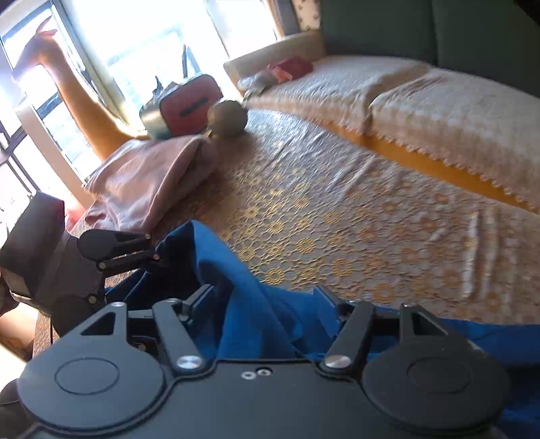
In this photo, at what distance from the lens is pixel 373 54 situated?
85.8cm

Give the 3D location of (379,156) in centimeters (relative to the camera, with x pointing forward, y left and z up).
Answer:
(29.8, -15.3, 9.9)

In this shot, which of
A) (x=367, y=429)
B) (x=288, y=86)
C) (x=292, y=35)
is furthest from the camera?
(x=292, y=35)

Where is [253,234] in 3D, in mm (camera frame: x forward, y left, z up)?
(280, 12, -3)

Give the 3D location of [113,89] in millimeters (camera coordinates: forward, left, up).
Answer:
(872, 700, 660)

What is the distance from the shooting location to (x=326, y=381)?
0.156 ft

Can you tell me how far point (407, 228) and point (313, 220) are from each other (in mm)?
100

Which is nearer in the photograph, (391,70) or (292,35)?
(391,70)

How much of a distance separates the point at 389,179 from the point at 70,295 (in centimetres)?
35.4

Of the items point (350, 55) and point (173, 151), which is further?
point (350, 55)

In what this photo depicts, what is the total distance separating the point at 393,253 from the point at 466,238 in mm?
80

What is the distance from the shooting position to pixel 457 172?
1.369 ft

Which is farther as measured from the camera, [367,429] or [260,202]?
[260,202]

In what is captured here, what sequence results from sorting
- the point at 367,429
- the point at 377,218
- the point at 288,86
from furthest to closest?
the point at 288,86
the point at 377,218
the point at 367,429

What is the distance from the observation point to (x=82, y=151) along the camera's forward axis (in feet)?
5.802

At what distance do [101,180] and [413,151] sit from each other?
77.6 cm

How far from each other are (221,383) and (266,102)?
93.6 centimetres

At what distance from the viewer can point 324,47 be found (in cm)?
103.7

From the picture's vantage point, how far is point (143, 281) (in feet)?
0.819

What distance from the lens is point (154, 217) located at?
33.8 cm

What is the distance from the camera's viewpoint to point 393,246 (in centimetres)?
20.9

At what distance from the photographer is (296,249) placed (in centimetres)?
24.5

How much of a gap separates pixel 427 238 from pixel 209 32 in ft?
4.398
